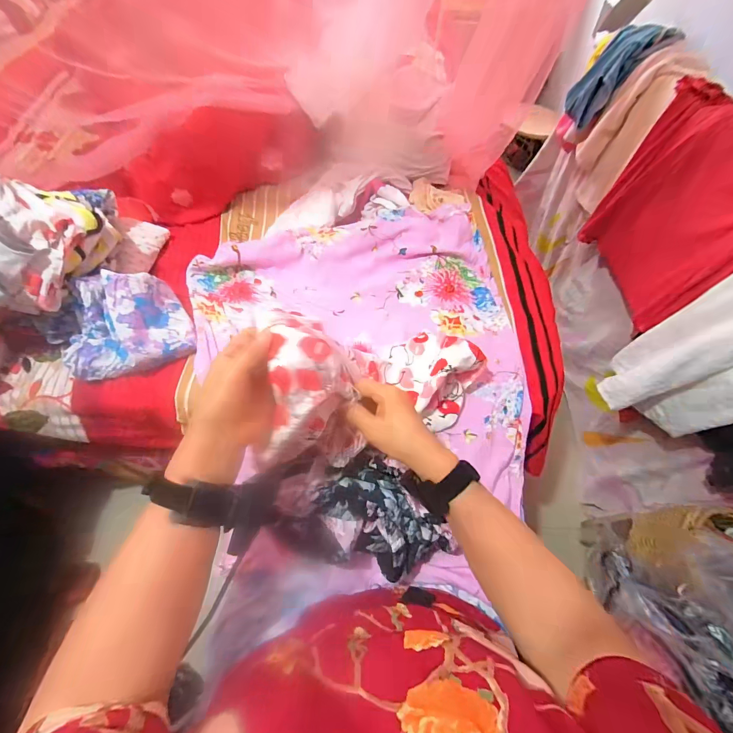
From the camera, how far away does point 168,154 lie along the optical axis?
0.656m

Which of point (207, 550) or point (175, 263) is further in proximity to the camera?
point (175, 263)

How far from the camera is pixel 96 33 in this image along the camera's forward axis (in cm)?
78.8

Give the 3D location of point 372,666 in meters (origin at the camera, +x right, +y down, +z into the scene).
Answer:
(0.005, 0.249, 0.290)

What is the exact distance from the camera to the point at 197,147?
671 mm

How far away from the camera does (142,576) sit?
0.294m

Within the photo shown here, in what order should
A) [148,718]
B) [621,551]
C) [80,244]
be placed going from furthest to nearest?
[621,551] → [80,244] → [148,718]

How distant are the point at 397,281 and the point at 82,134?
3.011 feet

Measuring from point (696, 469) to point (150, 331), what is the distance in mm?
992

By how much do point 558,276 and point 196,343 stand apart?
106.7 centimetres

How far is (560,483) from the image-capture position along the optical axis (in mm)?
1054

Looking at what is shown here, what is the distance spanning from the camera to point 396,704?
0.254 meters

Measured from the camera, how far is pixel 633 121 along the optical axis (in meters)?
0.844

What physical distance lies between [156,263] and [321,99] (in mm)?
491

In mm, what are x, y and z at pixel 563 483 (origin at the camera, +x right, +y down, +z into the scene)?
(590, 349, 1043)

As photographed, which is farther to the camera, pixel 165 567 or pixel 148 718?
pixel 165 567

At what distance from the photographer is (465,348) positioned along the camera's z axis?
54.2 centimetres

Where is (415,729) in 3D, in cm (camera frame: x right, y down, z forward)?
(3.2, 23.9, 23.0)

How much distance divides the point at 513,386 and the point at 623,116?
2.623 ft

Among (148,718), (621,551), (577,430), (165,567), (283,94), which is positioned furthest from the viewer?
(577,430)

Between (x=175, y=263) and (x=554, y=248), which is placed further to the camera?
(x=554, y=248)

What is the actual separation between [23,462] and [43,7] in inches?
74.36

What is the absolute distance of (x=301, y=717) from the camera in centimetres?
24.5
